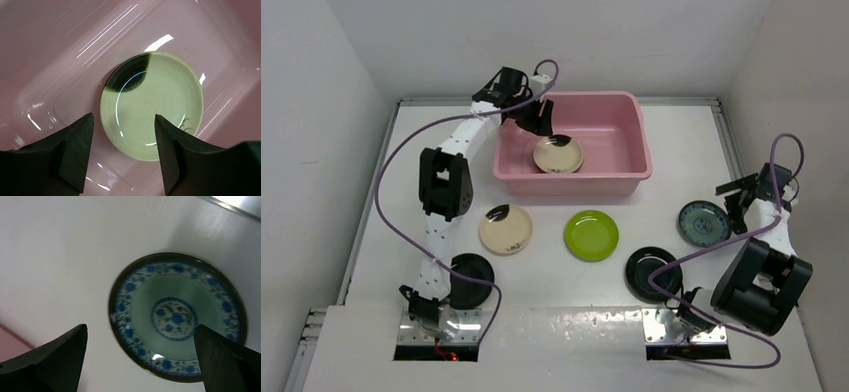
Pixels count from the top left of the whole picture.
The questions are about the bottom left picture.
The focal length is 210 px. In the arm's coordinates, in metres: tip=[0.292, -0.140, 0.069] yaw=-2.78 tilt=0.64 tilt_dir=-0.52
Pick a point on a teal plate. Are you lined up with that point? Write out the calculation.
Teal plate: pixel (177, 317)
Going straight down, the gripper lands at: (175, 292)
Gap right in the picture: about 0.005 m
Gap up in the picture: about -0.029 m
Picture right, in the arm's axes = (cos(yaw), sin(yaw)) = (cos(-2.78), sin(-2.78)) = (-0.935, -0.354)
Picture up, in the arm's axes = (-sin(yaw), cos(yaw)) = (0.354, -0.935)
Move = gap right * picture right + gap up * picture up = 0.005 * (-0.935, -0.354) + (-0.029) * (0.354, -0.935) = (-0.015, 0.025) m
New position = tip + move = (0.292, -0.140) + (-0.015, 0.025) = (0.277, -0.115) m
Distance to move = sqrt((-0.015)^2 + 0.025^2) = 0.029 m
Lined up (within 0.02 m)? 0.029 >= 0.02, so no
